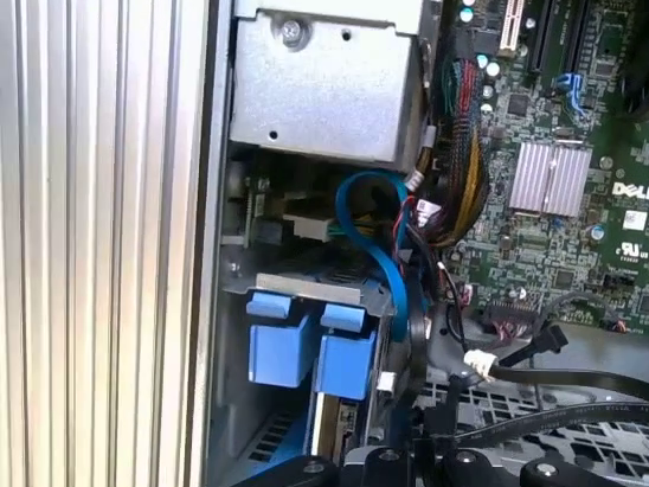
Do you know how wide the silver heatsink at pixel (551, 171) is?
4.3 centimetres
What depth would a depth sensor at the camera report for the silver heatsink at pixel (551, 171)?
29.0 centimetres
